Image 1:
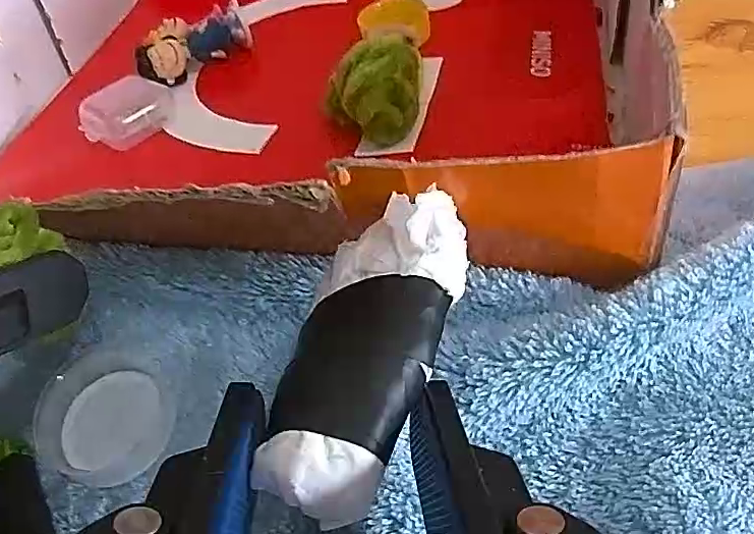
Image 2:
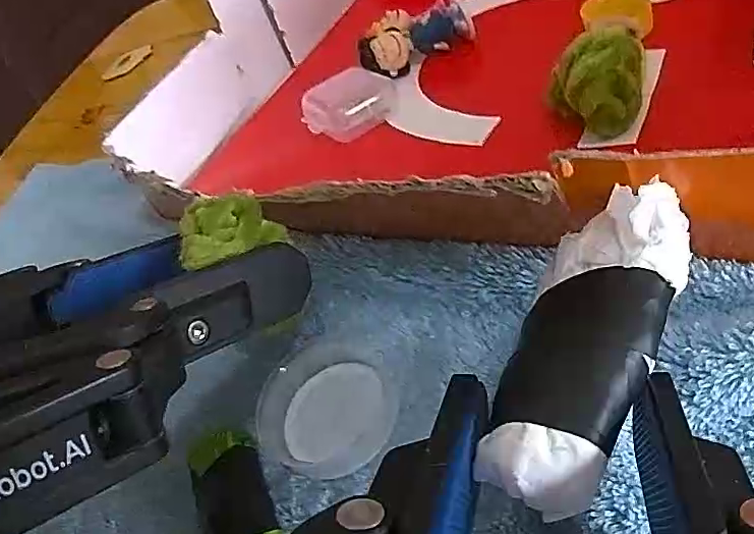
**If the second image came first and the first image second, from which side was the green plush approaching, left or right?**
right

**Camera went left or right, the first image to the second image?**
left

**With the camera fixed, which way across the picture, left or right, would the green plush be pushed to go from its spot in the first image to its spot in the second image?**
right

